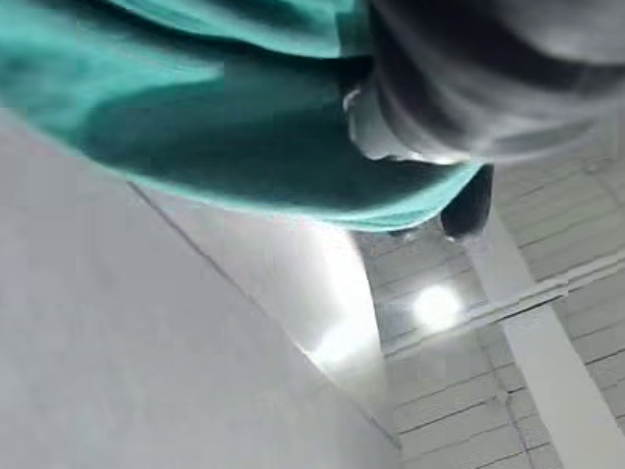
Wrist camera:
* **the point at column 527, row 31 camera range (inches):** 2.2
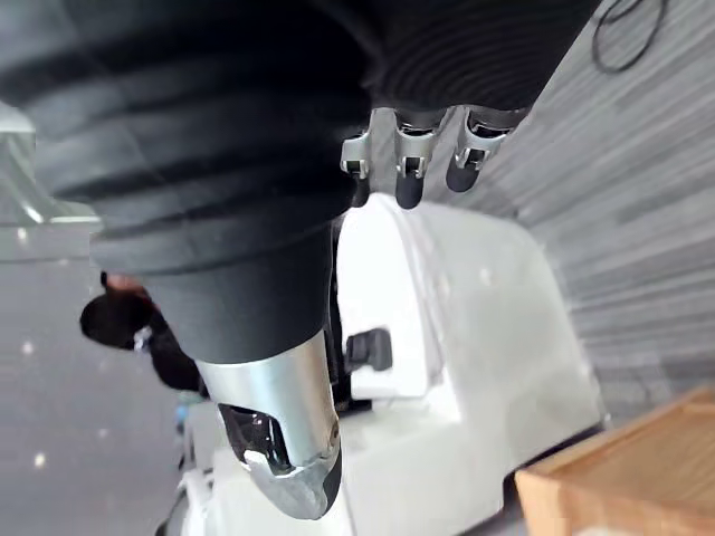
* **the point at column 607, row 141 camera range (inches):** 25.5
